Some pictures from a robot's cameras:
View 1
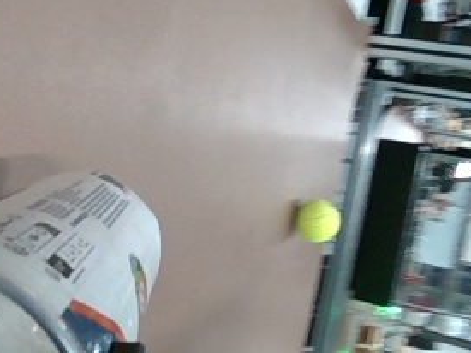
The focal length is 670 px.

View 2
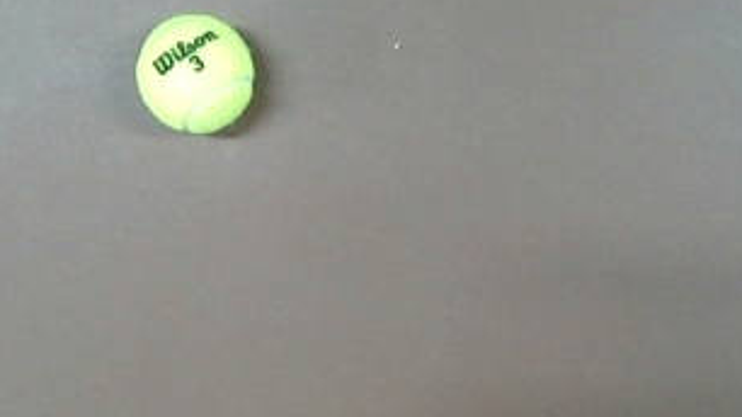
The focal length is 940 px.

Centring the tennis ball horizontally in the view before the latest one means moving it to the left.
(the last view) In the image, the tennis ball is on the left.
